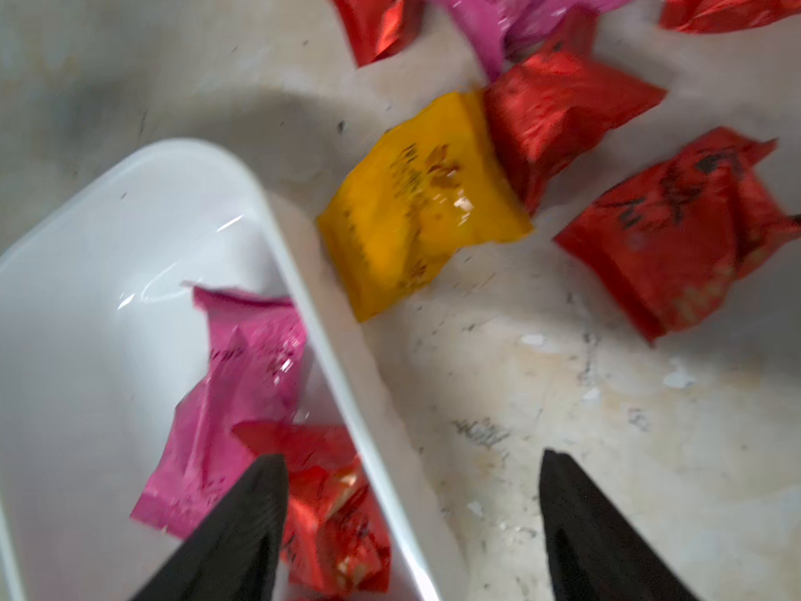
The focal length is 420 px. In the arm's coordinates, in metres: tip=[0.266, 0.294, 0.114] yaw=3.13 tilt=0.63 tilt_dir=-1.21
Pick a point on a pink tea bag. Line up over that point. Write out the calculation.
Pink tea bag: at (236, 386)
Where the gripper would land: (448, 388)
Error right in the image: about -0.085 m
Error up in the image: about 0.003 m
Image right, in the arm's axes = (cos(yaw), sin(yaw)) = (cos(3.13), sin(3.13)) = (-1.000, 0.012)
Image up, in the arm's axes = (-sin(yaw), cos(yaw)) = (-0.012, -1.000)
Move = error right * image right + error up * image up = -0.085 * (-1.000, 0.012) + 0.003 * (-0.012, -1.000) = (0.085, -0.004) m
New position = tip + move = (0.266, 0.294) + (0.085, -0.004) = (0.351, 0.290) m
Length of the move = sqrt(0.085^2 + (-0.004)^2) = 0.085 m
Already lined up (within 0.02 m)? 0.085 >= 0.02, so no
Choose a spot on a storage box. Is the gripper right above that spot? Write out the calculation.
Storage box: at (55, 327)
Where the gripper would land: (448, 388)
Error right in the image: about -0.190 m
Error up in the image: about 0.024 m
Image right, in the arm's axes = (cos(yaw), sin(yaw)) = (cos(3.13), sin(3.13)) = (-1.000, 0.012)
Image up, in the arm's axes = (-sin(yaw), cos(yaw)) = (-0.012, -1.000)
Move = error right * image right + error up * image up = -0.190 * (-1.000, 0.012) + 0.024 * (-0.012, -1.000) = (0.190, -0.026) m
New position = tip + move = (0.266, 0.294) + (0.190, -0.026) = (0.456, 0.268) m
Length of the move = sqrt(0.190^2 + (-0.026)^2) = 0.192 m
Lined up (within 0.02 m)? 0.192 >= 0.02, so no
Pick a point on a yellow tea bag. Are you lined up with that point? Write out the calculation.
Yellow tea bag: at (410, 211)
Where the gripper would land: (448, 388)
Error right in the image: about -0.008 m
Error up in the image: about 0.069 m
Image right, in the arm's axes = (cos(yaw), sin(yaw)) = (cos(3.13), sin(3.13)) = (-1.000, 0.012)
Image up, in the arm's axes = (-sin(yaw), cos(yaw)) = (-0.012, -1.000)
Move = error right * image right + error up * image up = -0.008 * (-1.000, 0.012) + 0.069 * (-0.012, -1.000) = (0.007, -0.069) m
New position = tip + move = (0.266, 0.294) + (0.007, -0.069) = (0.273, 0.225) m
Length of the move = sqrt(0.007^2 + (-0.069)^2) = 0.069 m
Lined up (within 0.02 m)? 0.069 >= 0.02, so no
